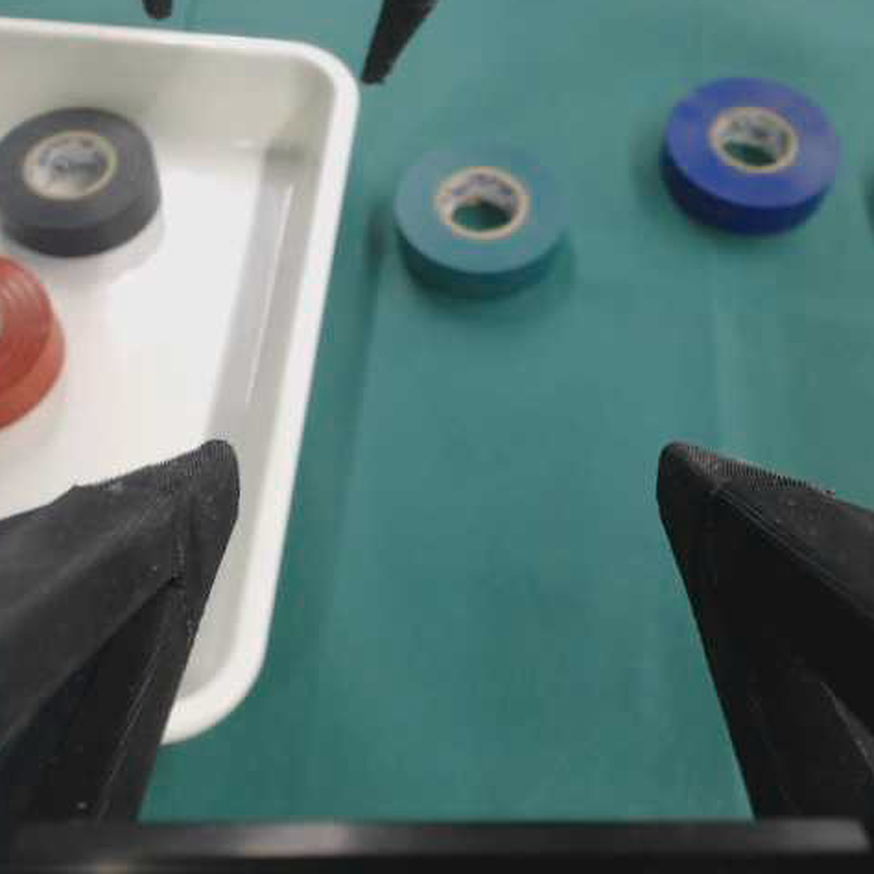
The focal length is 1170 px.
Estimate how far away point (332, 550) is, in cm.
42.0
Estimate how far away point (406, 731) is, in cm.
38.8
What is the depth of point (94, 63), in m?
0.495
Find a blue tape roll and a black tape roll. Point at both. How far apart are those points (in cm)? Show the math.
Blue tape roll: pixel (749, 159), depth ≈ 51.3 cm
Black tape roll: pixel (72, 183), depth ≈ 49.9 cm
Difference across the image ≈ 29.2 cm
Depth difference = 51.3 - 49.9 = 1.4 cm
Distance = √(difference across the image² + depth difference²) = √(29.2² + 1.4²) = 29.2 cm
